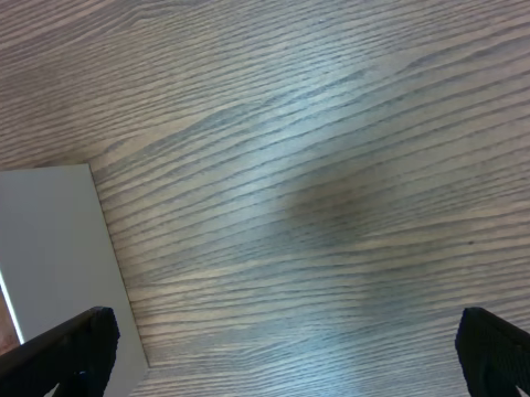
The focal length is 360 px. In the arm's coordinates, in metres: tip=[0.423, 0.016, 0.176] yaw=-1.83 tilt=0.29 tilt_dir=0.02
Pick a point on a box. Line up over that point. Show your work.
Box: pixel (35, 204)
Spot straight below the gripper: (302, 207)
Gap right in the picture: about -0.169 m
Gap up in the picture: about 0.008 m
Picture right, in the arm's axes = (cos(yaw), sin(yaw)) = (cos(-1.83), sin(-1.83)) = (-0.256, -0.967)
Picture up, in the arm's axes = (-sin(yaw), cos(yaw)) = (0.967, -0.256)
Move = gap right * picture right + gap up * picture up = -0.169 * (-0.256, -0.967) + 0.008 * (0.967, -0.256) = (0.051, 0.161) m
Target = tip + move = (0.423, 0.016) + (0.051, 0.161) = (0.474, 0.177) m
Length of the move = sqrt(0.051^2 + 0.161^2) = 0.169 m
Lined up to begin with (within 0.02 m)? 0.169 >= 0.02, so no
